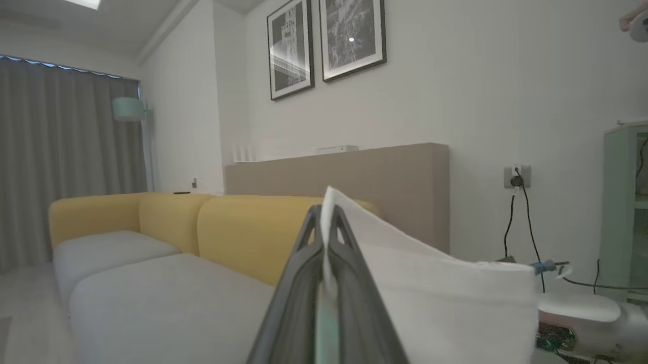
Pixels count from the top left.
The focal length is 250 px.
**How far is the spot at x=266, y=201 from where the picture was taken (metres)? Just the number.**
1.167

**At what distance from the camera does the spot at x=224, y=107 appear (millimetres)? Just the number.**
1827

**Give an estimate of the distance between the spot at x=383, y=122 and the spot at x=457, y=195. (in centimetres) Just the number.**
51.3

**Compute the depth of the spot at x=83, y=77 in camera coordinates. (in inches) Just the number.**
98.7

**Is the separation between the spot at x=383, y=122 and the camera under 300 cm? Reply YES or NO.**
YES

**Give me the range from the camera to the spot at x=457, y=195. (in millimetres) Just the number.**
1103

